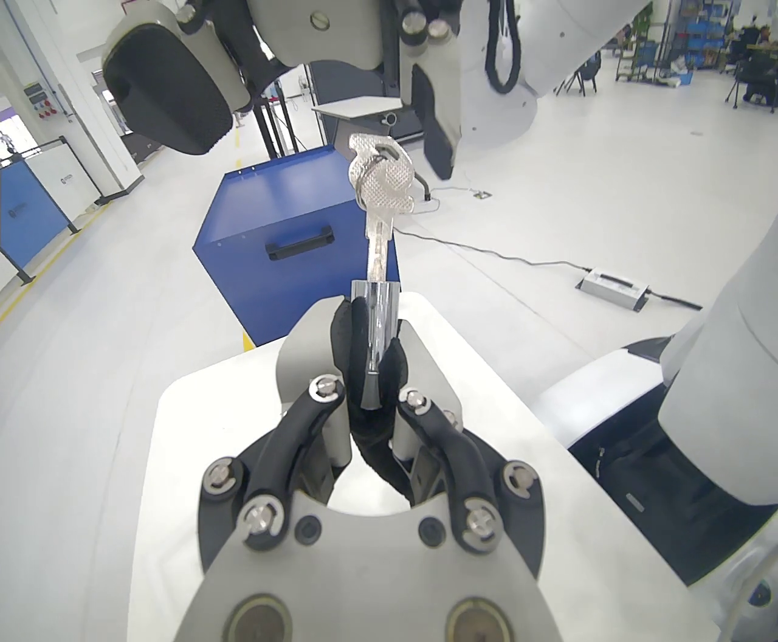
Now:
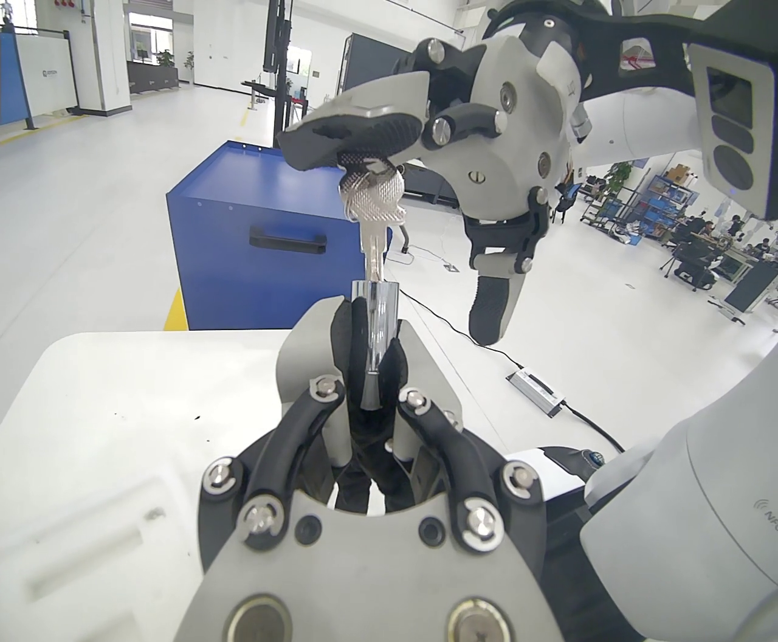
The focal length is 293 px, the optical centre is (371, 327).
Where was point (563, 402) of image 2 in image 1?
[647, 291]
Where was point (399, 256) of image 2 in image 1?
[423, 205]
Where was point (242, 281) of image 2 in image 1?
[278, 292]
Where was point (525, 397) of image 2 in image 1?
[602, 299]
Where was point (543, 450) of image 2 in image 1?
[628, 348]
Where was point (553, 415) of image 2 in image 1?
[640, 308]
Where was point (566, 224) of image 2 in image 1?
[601, 91]
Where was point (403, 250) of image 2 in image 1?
[426, 198]
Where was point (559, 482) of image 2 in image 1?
[645, 379]
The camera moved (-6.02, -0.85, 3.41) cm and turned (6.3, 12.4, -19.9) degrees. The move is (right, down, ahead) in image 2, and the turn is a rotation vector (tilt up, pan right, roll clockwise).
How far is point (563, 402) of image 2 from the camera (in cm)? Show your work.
In image 1: (647, 291)
Lens distortion: too large to triangulate
Depth ≈ 147.8 cm
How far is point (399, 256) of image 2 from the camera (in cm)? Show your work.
In image 1: (423, 205)
Lens distortion: small
With the camera's turn undone = (423, 205) rotated by (-6.3, -12.4, 19.9) degrees = (390, 256)
Disparity in x = 390 − 399 = -9 px, too small to triangulate
Depth ≈ 261.2 cm
